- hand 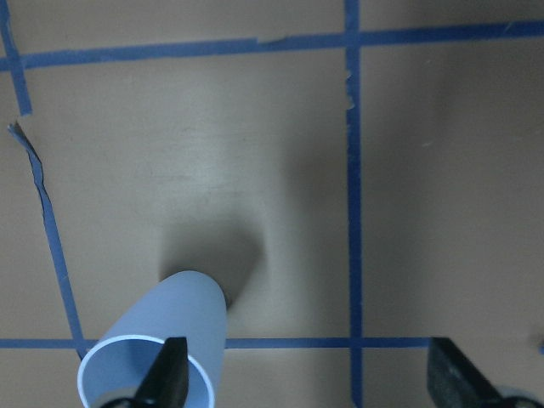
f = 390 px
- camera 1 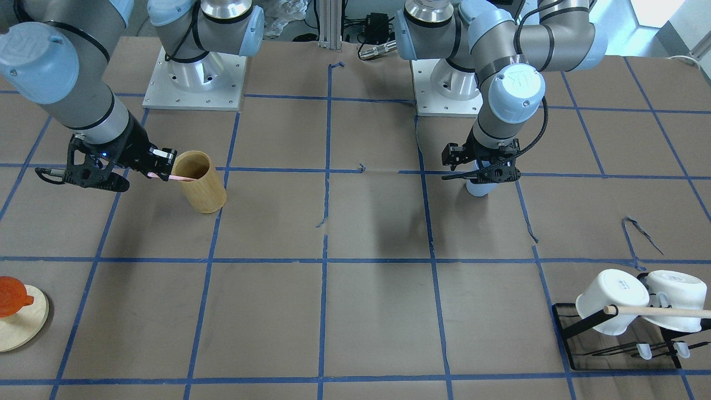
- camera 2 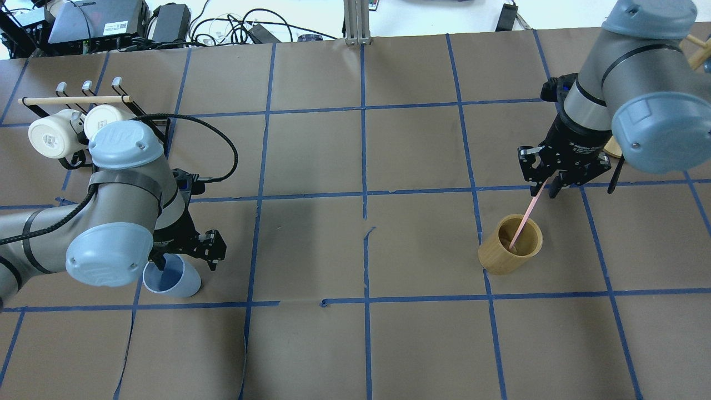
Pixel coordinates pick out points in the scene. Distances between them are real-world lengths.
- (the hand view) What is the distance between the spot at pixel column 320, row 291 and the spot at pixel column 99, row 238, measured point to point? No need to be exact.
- 173 mm
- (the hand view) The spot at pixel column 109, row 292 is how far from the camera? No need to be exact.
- 317 mm
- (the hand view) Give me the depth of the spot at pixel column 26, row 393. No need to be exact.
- 366 mm
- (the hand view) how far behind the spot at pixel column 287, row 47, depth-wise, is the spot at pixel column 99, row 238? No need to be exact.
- 59 mm
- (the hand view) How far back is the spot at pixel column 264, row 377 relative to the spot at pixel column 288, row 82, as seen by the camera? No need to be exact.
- 85 mm
